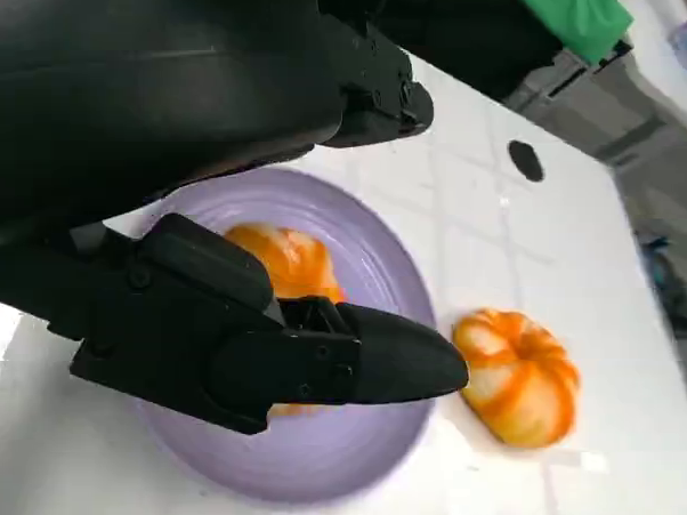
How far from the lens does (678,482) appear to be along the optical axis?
40.3cm

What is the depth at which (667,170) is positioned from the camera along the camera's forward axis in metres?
1.976

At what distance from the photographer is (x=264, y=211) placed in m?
0.290

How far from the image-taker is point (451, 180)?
1.383 ft

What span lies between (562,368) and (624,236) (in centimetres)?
32.5

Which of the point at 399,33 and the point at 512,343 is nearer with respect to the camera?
the point at 512,343

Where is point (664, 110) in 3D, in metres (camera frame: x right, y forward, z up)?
(0.531, 0.725, 0.244)

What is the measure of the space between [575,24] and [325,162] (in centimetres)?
41.2

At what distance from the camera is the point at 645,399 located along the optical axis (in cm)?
43.2

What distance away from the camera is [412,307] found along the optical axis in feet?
1.001

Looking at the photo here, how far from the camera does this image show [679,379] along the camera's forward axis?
479mm

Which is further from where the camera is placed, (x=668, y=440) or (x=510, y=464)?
(x=668, y=440)

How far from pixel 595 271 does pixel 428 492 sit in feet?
1.094

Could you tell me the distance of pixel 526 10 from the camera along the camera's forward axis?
0.541m

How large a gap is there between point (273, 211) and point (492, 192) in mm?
251

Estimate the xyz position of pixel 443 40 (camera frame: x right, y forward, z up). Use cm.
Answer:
(13.0, 57.8, 28.3)

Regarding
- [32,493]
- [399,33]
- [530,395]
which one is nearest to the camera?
[32,493]

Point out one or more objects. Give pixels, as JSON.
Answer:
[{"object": "blunt black digit", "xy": [366, 361]}]
